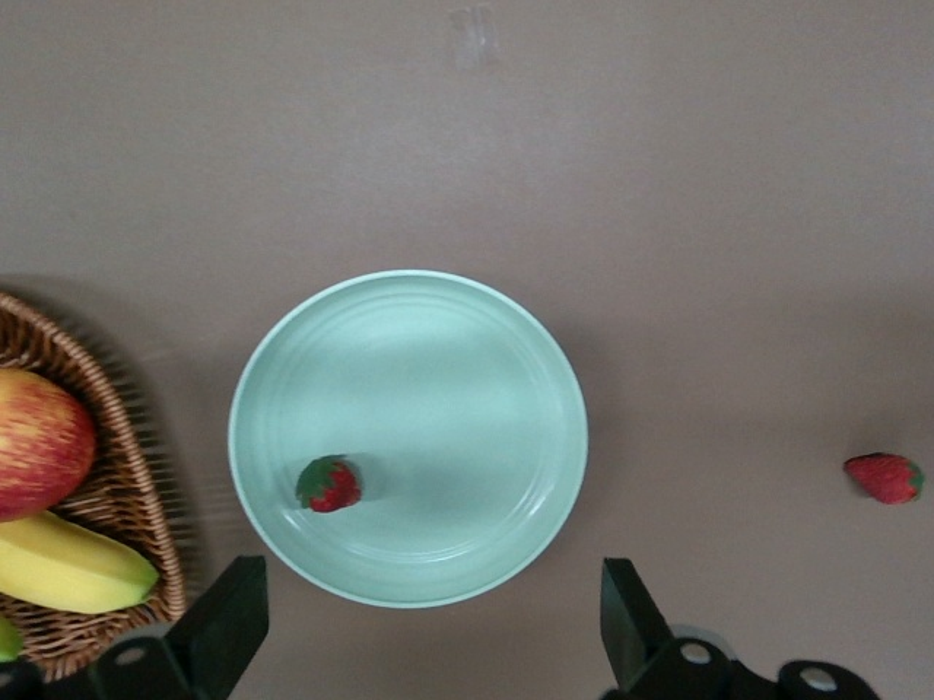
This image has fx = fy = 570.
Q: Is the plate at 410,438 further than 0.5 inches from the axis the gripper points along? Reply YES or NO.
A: YES.
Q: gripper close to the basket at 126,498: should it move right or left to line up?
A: Left.
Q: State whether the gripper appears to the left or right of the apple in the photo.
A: Right.
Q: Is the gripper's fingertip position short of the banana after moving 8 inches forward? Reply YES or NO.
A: NO.
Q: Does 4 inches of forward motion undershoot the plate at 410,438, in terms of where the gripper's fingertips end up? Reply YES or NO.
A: YES.
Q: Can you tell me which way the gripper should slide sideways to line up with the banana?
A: Left.
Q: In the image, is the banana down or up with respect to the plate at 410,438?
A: Down.
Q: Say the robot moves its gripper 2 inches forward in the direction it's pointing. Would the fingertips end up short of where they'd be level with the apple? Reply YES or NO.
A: YES.
